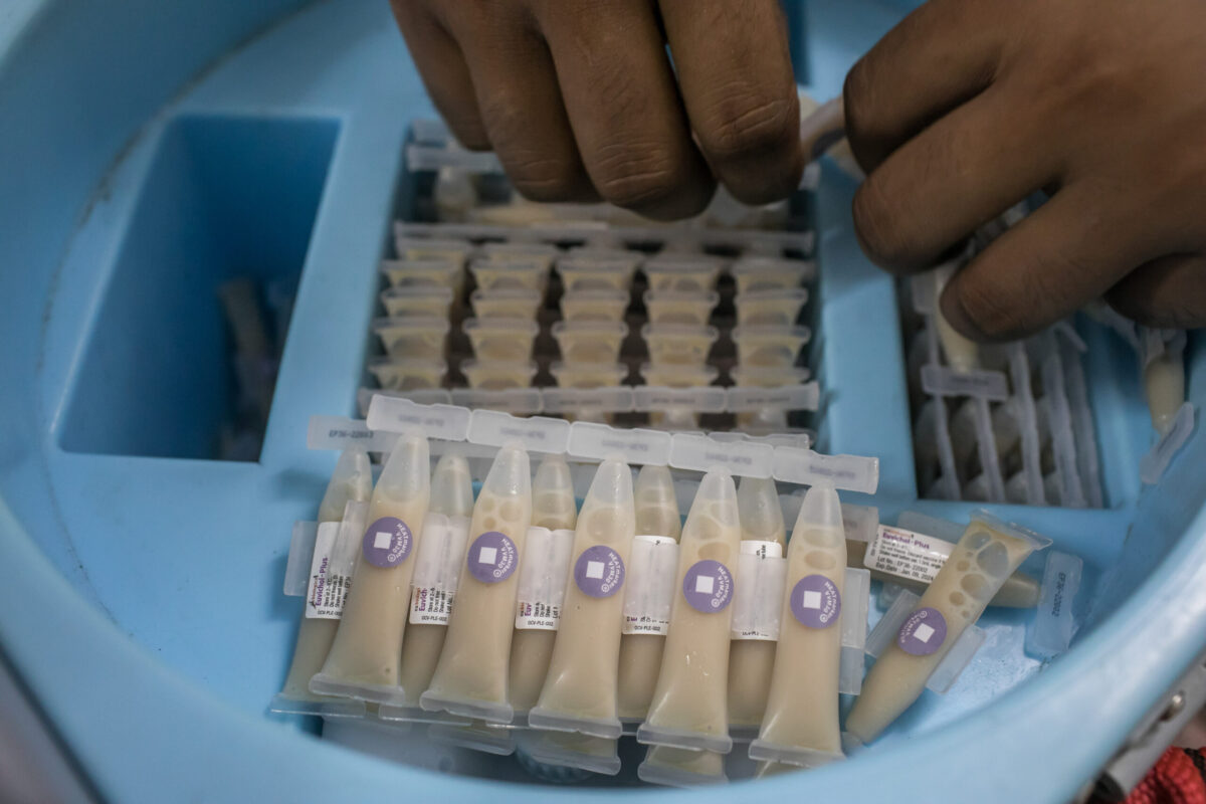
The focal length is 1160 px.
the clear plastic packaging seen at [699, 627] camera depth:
9 in
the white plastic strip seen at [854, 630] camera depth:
9 in
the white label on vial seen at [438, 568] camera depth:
9 in
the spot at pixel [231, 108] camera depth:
12 in
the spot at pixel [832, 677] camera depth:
9 in
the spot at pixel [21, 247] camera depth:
10 in
